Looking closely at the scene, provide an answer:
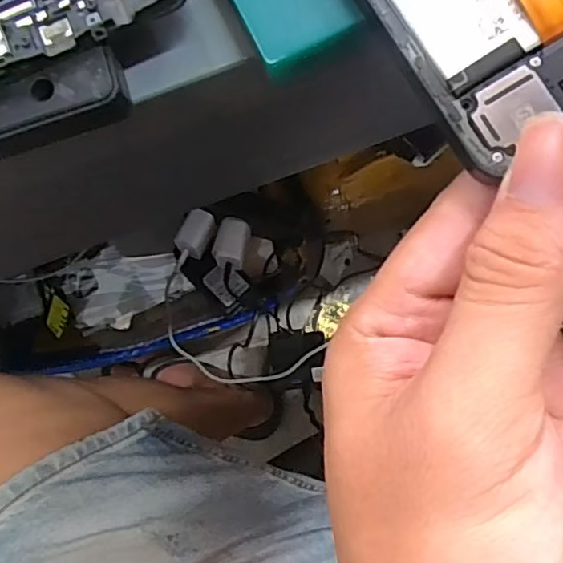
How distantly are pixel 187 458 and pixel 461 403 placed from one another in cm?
33.9

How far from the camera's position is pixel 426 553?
12.0cm

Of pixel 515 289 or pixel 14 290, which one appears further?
pixel 14 290

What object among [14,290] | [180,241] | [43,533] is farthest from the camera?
[14,290]

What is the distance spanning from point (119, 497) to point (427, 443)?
0.309m

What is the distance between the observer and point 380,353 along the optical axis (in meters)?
0.150

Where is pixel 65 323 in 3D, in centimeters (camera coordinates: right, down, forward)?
(-24.5, 4.8, 66.9)

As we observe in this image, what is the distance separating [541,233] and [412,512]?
0.063 metres

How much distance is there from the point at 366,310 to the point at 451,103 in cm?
5.5

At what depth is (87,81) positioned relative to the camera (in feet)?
0.509

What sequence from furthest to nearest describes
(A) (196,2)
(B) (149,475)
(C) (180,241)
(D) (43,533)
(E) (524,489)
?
1. (C) (180,241)
2. (B) (149,475)
3. (D) (43,533)
4. (A) (196,2)
5. (E) (524,489)

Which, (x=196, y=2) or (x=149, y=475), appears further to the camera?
(x=149, y=475)

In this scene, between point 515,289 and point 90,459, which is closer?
point 515,289

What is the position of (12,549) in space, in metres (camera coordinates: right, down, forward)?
(-0.162, 0.161, 0.358)

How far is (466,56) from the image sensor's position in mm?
140

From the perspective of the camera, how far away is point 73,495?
0.369 metres

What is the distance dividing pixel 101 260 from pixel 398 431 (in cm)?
60.2

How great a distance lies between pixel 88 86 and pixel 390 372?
0.353 ft

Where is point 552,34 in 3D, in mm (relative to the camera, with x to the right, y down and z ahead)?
(63, -57, 138)

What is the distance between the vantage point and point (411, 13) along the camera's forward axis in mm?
142

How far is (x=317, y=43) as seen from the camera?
0.153 m

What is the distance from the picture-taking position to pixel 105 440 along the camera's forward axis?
404mm

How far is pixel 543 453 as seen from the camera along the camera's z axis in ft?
0.392
